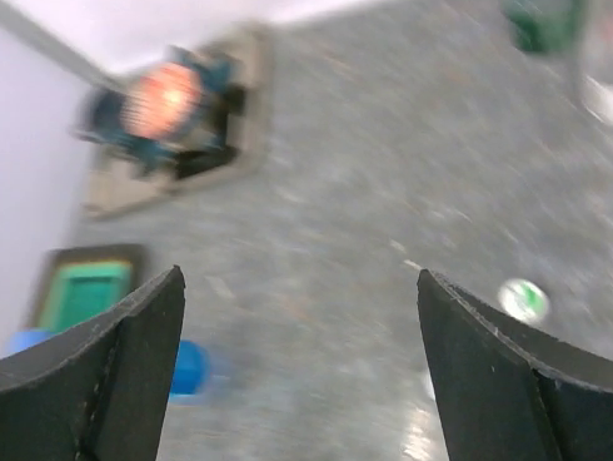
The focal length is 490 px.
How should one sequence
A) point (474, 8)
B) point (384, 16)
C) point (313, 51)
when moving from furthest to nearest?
1. point (313, 51)
2. point (384, 16)
3. point (474, 8)

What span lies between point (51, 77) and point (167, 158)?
346 millimetres

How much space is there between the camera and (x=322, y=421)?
1.526ft

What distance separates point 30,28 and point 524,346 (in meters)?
0.95

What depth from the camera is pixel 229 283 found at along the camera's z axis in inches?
22.92

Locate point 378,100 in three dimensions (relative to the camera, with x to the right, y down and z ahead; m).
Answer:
(0.083, -0.149, 0.557)

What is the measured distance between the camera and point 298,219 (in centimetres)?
56.1

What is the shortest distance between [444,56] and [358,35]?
0.13 m

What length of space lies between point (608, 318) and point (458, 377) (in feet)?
1.08

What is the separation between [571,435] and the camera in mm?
65

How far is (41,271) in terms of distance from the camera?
0.84 m

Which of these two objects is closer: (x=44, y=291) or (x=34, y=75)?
(x=44, y=291)

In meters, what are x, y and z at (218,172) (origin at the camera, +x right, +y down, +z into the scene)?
(-0.118, -0.078, 0.652)

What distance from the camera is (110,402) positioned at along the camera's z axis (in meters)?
0.09

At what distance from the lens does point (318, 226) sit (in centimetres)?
54.2

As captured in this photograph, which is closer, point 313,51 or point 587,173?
point 587,173

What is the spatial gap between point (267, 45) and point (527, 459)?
688 millimetres

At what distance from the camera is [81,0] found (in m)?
0.76

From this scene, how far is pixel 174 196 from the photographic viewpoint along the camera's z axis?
690 mm

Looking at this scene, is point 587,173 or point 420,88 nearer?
point 587,173

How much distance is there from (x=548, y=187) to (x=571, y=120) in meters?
0.07

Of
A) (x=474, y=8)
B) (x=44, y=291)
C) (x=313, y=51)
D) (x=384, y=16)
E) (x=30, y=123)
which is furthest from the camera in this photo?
(x=30, y=123)

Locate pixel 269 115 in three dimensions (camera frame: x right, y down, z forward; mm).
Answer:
(-49, -152, 644)
